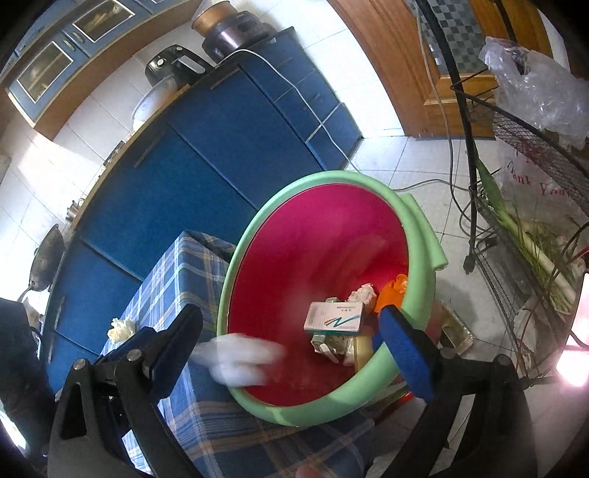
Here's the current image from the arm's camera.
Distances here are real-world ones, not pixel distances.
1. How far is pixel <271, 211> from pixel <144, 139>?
58.7 cm
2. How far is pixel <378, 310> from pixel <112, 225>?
75.3 cm
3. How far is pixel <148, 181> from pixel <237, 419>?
69.7 cm
